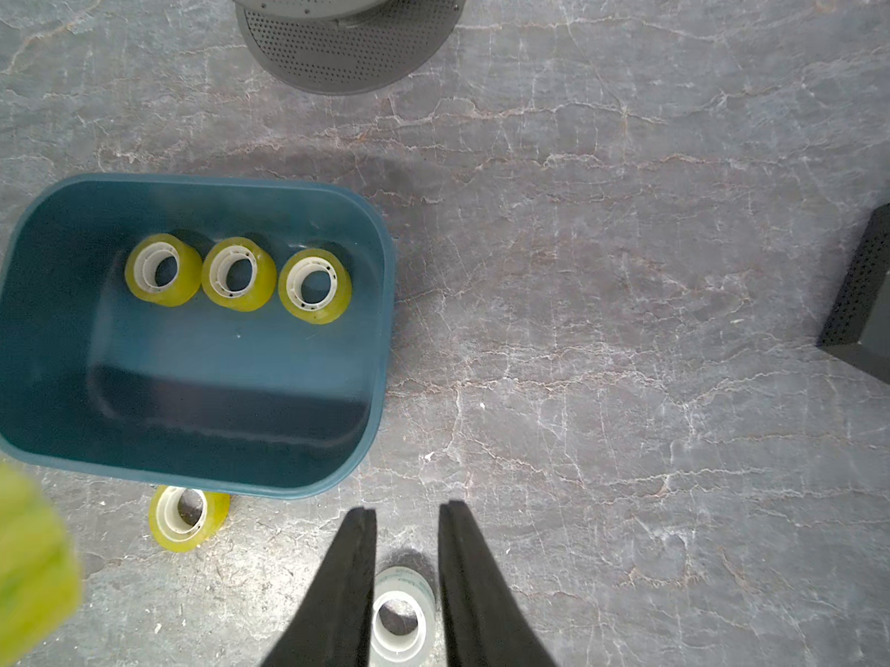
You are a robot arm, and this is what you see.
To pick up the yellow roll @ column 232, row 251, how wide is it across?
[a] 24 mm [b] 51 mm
[b] 51 mm
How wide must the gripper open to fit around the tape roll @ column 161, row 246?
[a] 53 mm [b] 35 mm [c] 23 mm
[a] 53 mm
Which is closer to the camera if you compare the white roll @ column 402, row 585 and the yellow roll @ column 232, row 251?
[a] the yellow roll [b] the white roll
[b] the white roll
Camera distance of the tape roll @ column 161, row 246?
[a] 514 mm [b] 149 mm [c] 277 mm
[c] 277 mm
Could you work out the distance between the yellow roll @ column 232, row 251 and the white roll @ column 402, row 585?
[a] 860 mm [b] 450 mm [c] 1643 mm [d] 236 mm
[d] 236 mm
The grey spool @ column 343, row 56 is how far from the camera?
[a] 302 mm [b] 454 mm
[a] 302 mm
